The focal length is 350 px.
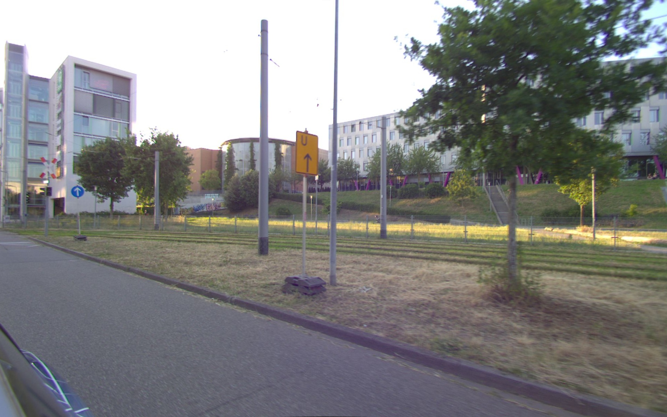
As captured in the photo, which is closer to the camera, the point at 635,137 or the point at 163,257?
the point at 635,137

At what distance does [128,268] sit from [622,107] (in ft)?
35.5

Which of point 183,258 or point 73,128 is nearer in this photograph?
point 183,258

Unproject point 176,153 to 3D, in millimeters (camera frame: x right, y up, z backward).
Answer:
(-15770, 5400, -35945)

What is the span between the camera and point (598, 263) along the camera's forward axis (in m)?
8.78

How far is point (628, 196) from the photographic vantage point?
4476 cm

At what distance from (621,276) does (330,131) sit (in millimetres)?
6613

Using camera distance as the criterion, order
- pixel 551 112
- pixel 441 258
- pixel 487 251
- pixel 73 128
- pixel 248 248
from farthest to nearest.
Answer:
pixel 73 128, pixel 248 248, pixel 487 251, pixel 441 258, pixel 551 112

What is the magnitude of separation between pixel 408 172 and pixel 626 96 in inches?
2703

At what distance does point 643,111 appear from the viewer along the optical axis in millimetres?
3928

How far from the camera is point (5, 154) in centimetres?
5572

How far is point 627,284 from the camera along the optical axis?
6262 millimetres

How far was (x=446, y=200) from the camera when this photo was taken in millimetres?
58622

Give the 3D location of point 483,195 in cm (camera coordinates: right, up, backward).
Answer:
(2555, 196, -5708)

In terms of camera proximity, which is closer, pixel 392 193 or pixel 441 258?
pixel 441 258

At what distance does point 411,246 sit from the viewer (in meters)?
13.7

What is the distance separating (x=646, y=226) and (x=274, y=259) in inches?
1805

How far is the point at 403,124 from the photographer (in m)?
5.54

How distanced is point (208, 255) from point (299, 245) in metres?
4.12

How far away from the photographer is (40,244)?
707 inches

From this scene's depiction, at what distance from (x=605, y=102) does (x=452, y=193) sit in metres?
51.9

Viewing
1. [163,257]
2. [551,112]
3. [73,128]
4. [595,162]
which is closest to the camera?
[551,112]

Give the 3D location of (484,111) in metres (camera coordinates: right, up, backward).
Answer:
(1.99, 1.19, -4.42)
